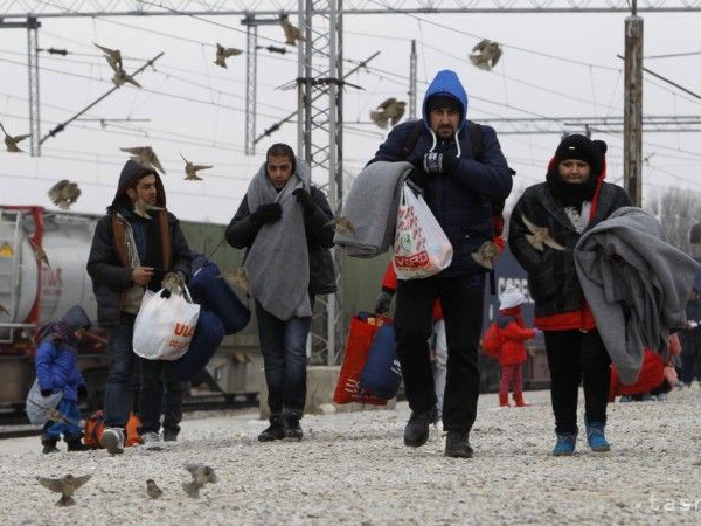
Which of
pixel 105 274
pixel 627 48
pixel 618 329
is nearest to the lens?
pixel 618 329

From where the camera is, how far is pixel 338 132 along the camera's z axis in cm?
4566

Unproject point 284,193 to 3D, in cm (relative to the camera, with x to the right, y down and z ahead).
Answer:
(-40, -42, 2127)

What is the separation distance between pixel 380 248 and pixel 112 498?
3556 mm

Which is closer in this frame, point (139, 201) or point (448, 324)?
point (448, 324)

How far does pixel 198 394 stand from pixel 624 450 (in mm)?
40365

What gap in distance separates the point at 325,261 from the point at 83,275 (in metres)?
28.6

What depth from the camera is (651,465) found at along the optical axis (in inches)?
640

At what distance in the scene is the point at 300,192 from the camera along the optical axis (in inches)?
831

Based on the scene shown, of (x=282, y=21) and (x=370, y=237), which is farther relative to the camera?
(x=282, y=21)

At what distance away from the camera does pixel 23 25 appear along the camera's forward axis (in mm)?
65008

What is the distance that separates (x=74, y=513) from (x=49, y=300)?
35959mm

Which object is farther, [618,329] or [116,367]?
[116,367]

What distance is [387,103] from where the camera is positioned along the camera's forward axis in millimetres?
22687

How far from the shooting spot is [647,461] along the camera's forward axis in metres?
16.9

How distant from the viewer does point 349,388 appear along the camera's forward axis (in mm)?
21688

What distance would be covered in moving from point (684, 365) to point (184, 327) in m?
37.5

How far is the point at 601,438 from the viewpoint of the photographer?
17889 mm

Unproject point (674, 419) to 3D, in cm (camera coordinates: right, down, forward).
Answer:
(253, 122, 2740)

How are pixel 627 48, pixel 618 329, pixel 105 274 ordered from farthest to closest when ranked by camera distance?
pixel 627 48 > pixel 105 274 > pixel 618 329

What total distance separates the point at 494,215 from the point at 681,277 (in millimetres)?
1052

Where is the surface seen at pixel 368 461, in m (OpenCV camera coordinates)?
(0.09, 0.96, 16.98)

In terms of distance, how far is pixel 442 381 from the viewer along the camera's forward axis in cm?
2505
